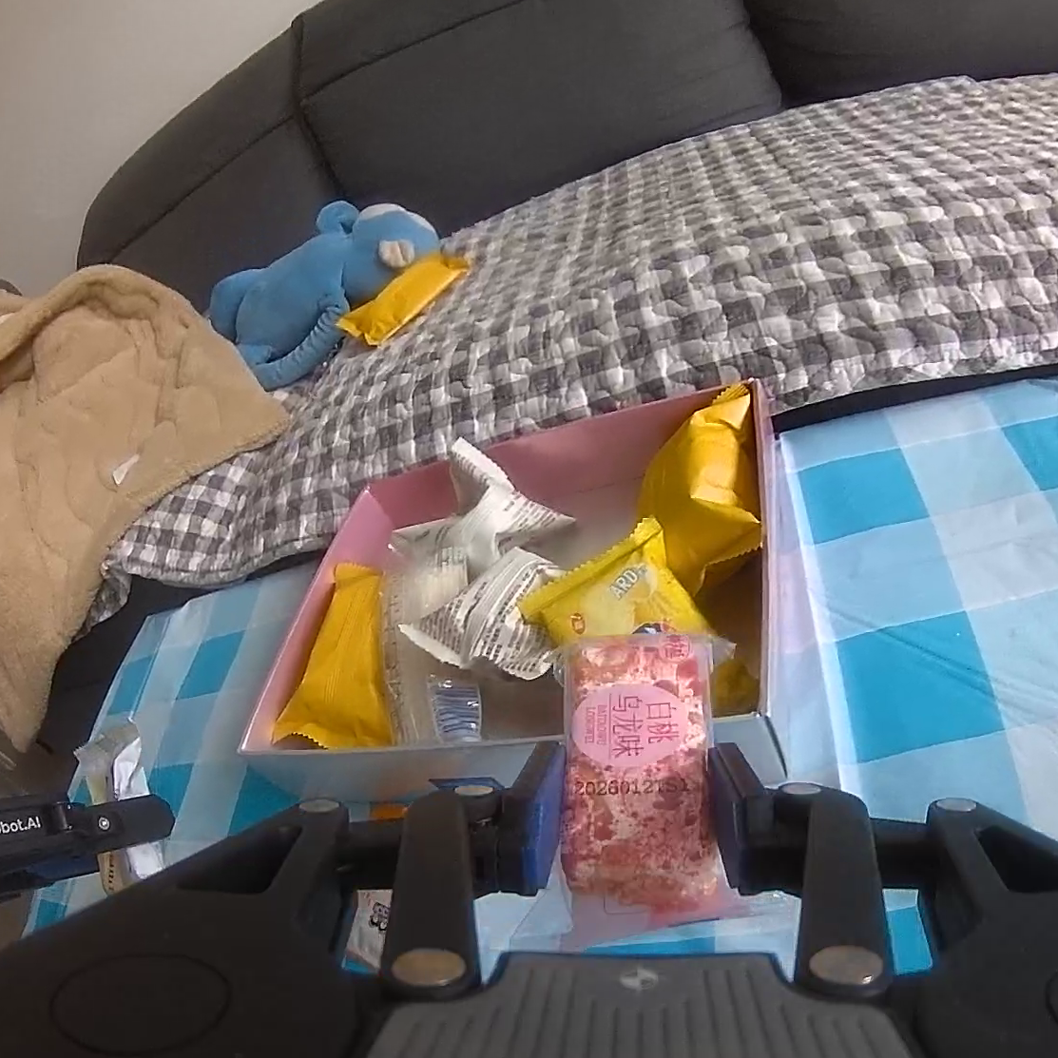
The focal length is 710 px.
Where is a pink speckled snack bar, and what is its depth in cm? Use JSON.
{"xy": [638, 768], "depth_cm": 12.9}
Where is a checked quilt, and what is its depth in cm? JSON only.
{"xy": [880, 264], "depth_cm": 35.4}
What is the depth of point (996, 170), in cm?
36.8
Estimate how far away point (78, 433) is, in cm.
60.5
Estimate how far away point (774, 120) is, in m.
0.627
